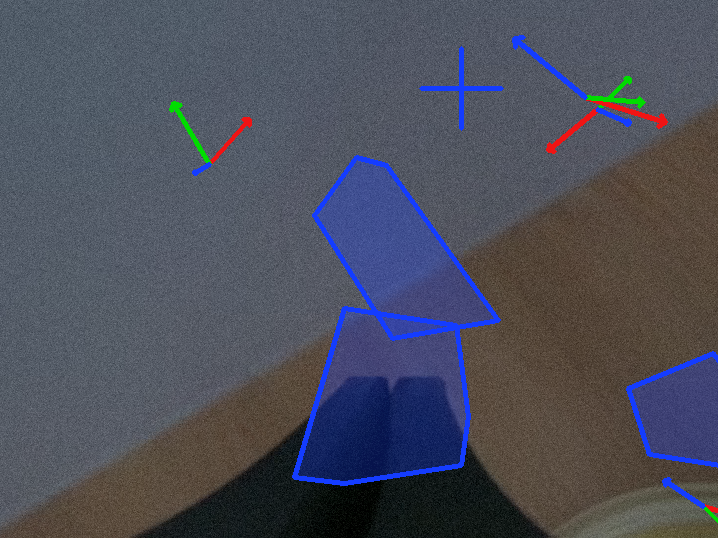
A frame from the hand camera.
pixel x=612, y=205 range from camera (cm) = 45
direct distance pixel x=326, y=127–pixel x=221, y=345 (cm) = 15
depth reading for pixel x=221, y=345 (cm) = 46
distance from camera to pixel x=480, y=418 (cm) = 41
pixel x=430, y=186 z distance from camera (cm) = 43
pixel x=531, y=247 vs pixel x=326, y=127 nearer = pixel x=326, y=127
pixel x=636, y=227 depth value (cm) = 44
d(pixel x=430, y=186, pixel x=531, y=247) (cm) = 8
